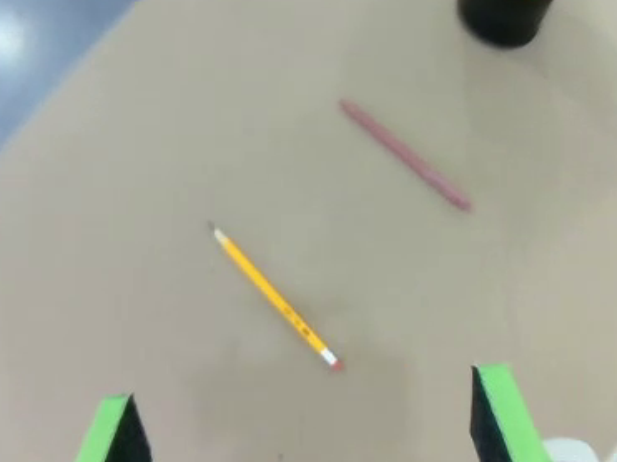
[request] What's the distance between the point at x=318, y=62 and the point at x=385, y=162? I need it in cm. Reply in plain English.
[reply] Somewhere around 11.0 cm.
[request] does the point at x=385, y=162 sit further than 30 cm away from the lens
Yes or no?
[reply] Yes
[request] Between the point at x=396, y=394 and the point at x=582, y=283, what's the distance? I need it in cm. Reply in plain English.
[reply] Straight line: 18.4 cm.
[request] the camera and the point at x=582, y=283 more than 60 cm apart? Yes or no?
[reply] No
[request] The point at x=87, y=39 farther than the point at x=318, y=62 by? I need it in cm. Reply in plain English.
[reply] Something like 108.9 cm.
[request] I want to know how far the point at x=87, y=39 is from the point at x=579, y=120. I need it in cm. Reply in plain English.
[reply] Around 149.4 cm.
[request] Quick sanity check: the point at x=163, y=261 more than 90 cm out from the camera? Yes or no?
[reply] No
